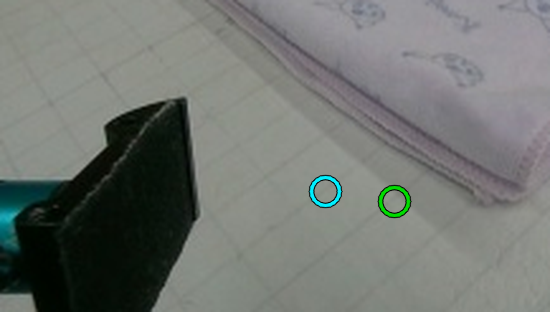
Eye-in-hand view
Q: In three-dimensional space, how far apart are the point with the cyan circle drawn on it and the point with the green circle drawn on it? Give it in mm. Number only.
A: 24
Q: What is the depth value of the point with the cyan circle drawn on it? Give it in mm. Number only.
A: 196
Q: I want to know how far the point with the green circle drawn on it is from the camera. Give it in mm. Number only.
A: 188
